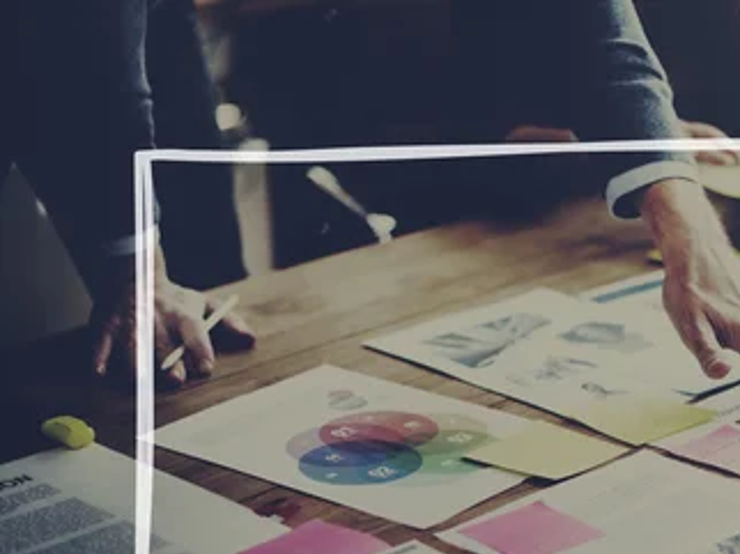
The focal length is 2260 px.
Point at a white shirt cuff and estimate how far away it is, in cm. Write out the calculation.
Location: (642, 182)
Endpoints: (610, 201), (688, 162)
Size in pixels = sqrt((688 - 610)^2 + (201 - 162)^2) = 87 px
Actual size: about 7.0 cm
Distance from the camera = focal length * actual size / size in pixels = 2260 * 7.0 / 87 = 181.8 cm
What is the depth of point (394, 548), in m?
1.42
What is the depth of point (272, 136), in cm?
219.4
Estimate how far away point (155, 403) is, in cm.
164.7
